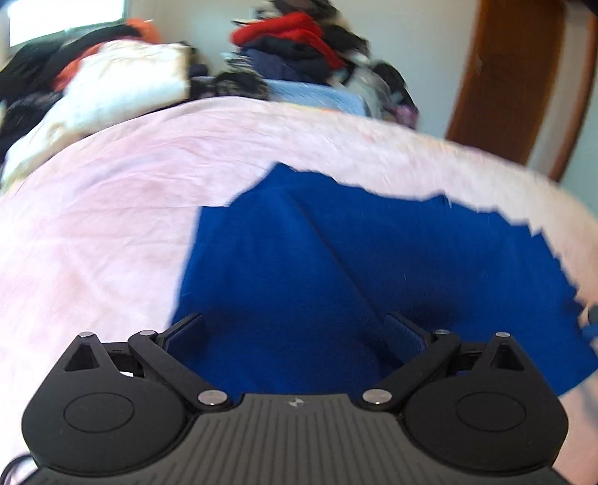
1. What's the camera's distance to the surface at (438,193)?
Options: 71 cm | 33 cm
33 cm
2. Let me know the depth of the surface at (401,216).
Options: 47 cm | 27 cm
27 cm
3. the camera and the surface at (331,72) less than 90 cm apart?
Options: Yes | No
No
4. What's the depth of the surface at (196,44) in this frame?
Options: 21 cm | 43 cm | 188 cm | 90 cm
188 cm
5. The surface at (401,216) and the surface at (127,209): distance?
Options: 6 cm | 57 cm | 27 cm | 13 cm
27 cm
6. Depth estimate for the surface at (452,49), please.
Options: 20 cm | 146 cm | 39 cm | 76 cm
146 cm
7. Less than 10 cm between the lens and the surface at (127,209)?
Options: No | Yes
No
8. From this vantage point, how far off is the surface at (438,128)?
Options: 190 cm | 344 cm | 105 cm
190 cm
